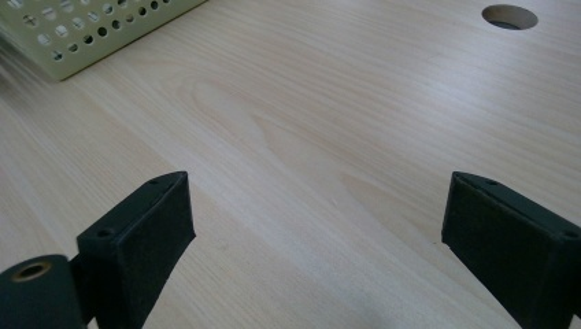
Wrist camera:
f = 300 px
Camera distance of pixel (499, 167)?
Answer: approximately 0.191 m
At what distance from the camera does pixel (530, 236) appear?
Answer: approximately 0.065 m
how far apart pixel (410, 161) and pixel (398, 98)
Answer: approximately 0.062 m
